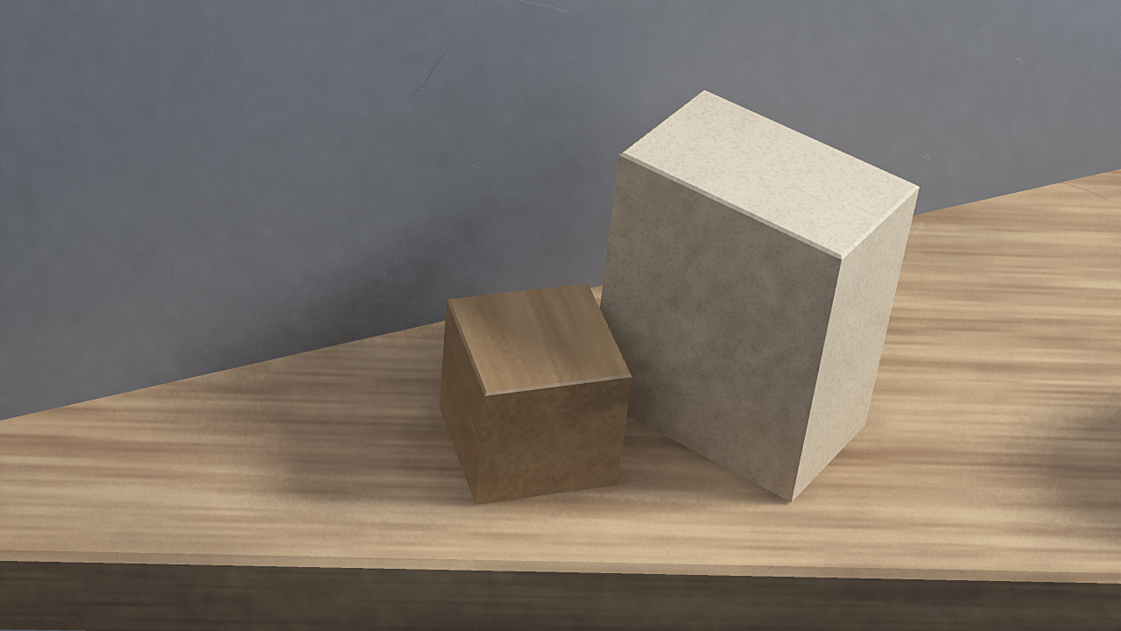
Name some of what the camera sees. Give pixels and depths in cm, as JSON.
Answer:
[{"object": "cube", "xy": [533, 393], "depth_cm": 59.3}]

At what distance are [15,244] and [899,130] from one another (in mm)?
280

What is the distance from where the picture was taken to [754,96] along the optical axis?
0.673 m

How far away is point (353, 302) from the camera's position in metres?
0.654

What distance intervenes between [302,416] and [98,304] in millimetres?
66

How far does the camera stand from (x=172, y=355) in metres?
0.637

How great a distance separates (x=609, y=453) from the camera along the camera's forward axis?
2.020 ft

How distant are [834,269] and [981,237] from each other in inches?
6.75

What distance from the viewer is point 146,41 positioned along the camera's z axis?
0.569 m

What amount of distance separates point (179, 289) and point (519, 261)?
106 millimetres

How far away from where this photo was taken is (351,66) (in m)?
0.602

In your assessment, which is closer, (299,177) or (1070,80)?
(299,177)

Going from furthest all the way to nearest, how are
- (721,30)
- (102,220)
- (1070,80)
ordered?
(1070,80) → (721,30) → (102,220)

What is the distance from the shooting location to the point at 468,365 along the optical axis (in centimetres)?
60.2

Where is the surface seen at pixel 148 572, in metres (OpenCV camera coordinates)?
(-0.108, 0.068, 0.591)

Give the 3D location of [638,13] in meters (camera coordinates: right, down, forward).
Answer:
(0.022, -0.085, 0.634)

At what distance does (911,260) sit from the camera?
0.718 metres
